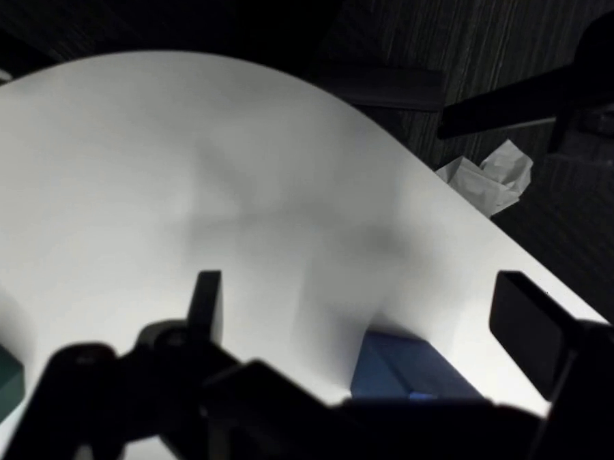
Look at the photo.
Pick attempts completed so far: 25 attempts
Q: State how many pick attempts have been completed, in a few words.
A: 25 attempts
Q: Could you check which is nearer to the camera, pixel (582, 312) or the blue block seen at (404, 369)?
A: the blue block seen at (404, 369)
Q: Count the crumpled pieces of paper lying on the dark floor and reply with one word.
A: One
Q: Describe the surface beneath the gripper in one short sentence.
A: It is a smooth white tabletop with a curved edge.
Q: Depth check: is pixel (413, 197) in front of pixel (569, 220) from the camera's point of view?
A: yes
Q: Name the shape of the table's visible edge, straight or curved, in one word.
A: Curved
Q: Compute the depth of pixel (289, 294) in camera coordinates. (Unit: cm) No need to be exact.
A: 21 cm
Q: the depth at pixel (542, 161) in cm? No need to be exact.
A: 109 cm
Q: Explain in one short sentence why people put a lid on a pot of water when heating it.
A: A lid traps heat so the water boils sooner.
